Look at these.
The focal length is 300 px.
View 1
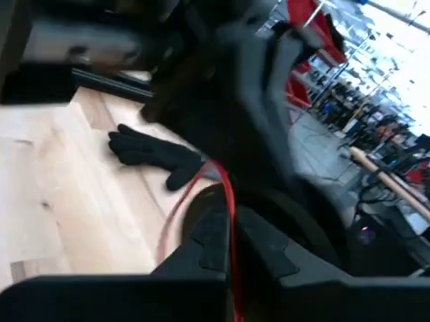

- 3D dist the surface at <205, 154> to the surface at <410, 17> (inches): 197.4
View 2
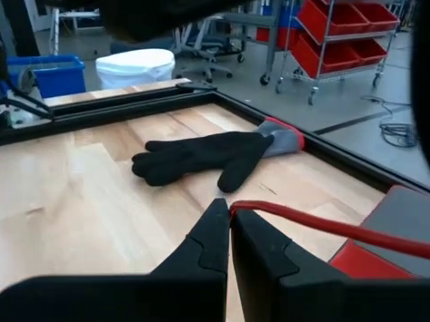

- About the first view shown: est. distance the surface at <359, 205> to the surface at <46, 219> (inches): 100.9
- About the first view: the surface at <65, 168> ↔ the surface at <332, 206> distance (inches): 12.0
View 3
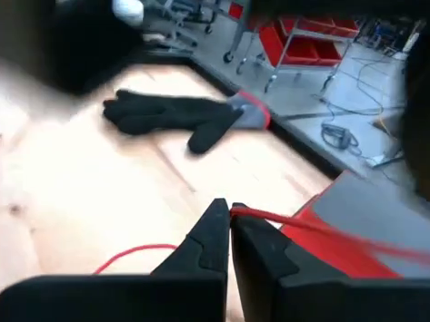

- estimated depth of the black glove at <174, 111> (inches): 14.1
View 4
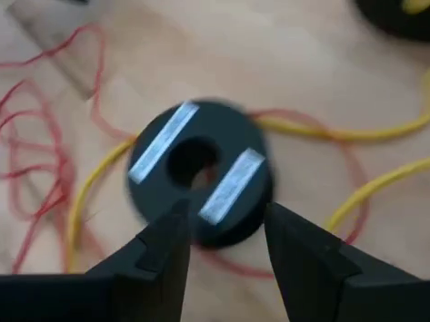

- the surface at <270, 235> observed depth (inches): 3.8
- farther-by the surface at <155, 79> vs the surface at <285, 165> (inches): 2.0
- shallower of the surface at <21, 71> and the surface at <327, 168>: surface at <327, 168>
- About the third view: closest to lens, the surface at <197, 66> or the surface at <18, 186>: surface at <18, 186>
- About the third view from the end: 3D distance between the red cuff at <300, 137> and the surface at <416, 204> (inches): 7.3
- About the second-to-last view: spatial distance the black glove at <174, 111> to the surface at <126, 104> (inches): 2.3
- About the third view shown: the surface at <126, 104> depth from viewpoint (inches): 13.0
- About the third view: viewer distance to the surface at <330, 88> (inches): 144.1
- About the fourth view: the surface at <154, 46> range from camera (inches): 8.6
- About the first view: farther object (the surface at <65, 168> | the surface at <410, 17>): surface at <410, 17>
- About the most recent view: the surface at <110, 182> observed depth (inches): 7.1
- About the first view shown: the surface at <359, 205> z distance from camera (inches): 95.9
